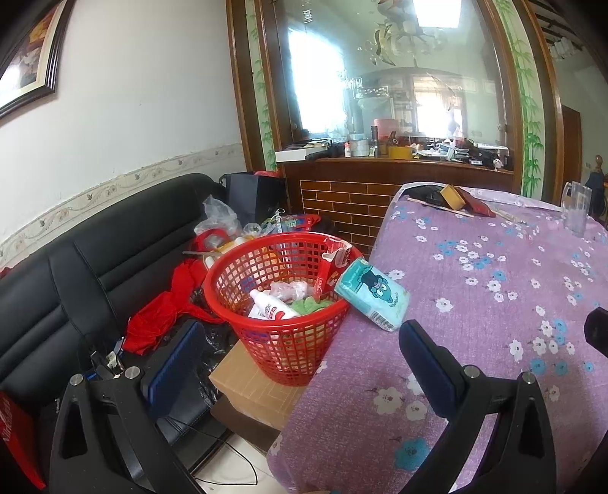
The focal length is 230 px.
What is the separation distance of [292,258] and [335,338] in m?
0.186

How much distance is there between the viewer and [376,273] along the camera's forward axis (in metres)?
0.239

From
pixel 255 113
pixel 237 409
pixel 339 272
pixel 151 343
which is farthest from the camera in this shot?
pixel 255 113

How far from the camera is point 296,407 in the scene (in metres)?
0.166

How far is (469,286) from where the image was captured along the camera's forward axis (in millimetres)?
259

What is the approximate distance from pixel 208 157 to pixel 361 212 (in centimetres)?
104.8

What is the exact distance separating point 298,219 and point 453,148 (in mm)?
821

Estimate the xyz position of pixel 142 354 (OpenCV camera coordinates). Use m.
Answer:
(-0.530, 0.332, 0.590)

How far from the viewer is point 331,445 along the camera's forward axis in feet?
0.412

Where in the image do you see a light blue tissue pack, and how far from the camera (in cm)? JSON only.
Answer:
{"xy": [372, 298], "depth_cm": 21.2}

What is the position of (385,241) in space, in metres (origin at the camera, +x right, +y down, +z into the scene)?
(0.151, -0.024, 0.406)

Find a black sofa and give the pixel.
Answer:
(75, 274)

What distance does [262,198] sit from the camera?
1.155 metres

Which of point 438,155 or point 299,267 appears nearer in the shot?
point 299,267

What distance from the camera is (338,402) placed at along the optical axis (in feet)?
0.523

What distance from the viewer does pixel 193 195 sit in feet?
3.555

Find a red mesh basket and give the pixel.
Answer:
(281, 304)

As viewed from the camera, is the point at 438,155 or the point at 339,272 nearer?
the point at 339,272

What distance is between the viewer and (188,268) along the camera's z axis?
916 millimetres

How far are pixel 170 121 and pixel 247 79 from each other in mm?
550
